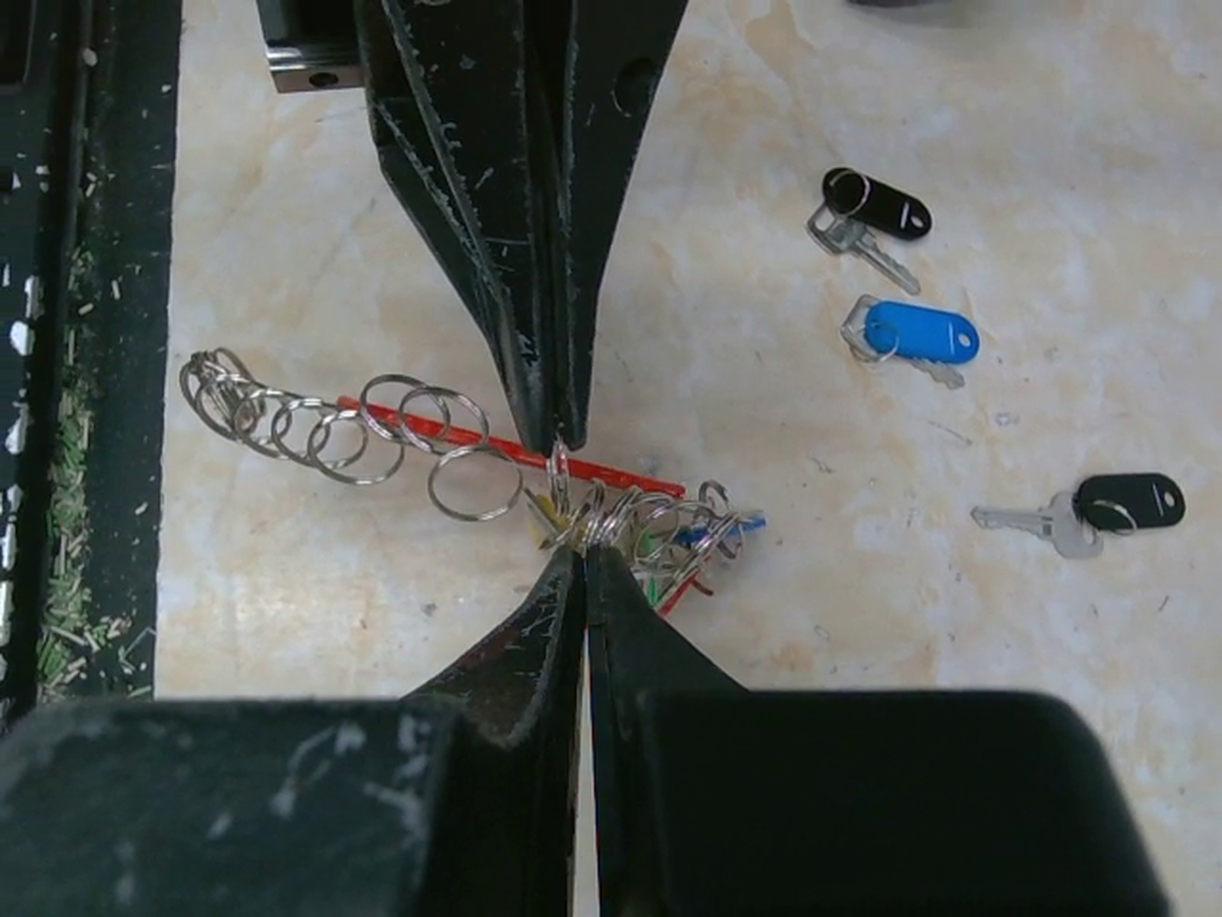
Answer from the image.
**To pick up the blue key located at (913, 333), how wide is it across? In mm, please. Number only.**
21

**How distant is the blue key located at (913, 333) from the bare silver key located at (842, 237)? In mm, please. Number only.**
48

**Find the depth of the bare silver key located at (842, 237). In mm, please. Number only.**
302

